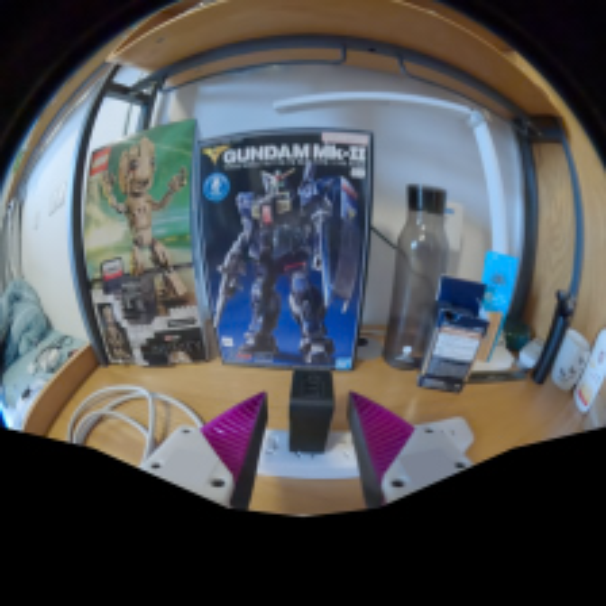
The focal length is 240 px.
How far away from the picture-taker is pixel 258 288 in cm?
27.1

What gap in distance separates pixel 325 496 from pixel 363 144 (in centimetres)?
33.3

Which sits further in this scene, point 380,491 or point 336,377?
point 336,377

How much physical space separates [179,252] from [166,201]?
0.074 meters

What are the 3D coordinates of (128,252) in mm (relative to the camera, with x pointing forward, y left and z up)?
(253, 240, 68)

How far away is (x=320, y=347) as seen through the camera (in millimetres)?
302

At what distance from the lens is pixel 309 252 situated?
9.84 inches

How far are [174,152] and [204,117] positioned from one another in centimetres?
20.2

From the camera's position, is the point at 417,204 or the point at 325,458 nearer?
the point at 325,458

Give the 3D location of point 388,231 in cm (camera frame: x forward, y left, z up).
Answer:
(40.2, -15.5, 13.0)

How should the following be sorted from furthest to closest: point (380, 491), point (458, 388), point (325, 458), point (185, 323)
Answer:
1. point (185, 323)
2. point (458, 388)
3. point (325, 458)
4. point (380, 491)

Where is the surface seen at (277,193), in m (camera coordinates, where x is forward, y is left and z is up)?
(0.224, 0.027, 0.112)

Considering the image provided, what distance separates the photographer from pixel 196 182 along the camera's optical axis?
22.1 cm

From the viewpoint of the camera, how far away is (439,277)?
0.849 ft

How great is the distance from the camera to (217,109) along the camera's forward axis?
325 mm

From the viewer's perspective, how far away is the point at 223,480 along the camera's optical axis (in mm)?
64

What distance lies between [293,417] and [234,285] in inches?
6.79

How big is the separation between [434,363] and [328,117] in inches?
17.21

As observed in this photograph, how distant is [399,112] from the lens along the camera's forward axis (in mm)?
312

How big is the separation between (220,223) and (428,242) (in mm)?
243

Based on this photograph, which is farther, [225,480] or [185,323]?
[185,323]

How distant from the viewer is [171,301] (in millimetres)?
291

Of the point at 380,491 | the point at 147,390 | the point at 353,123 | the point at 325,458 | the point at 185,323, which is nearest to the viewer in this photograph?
the point at 380,491
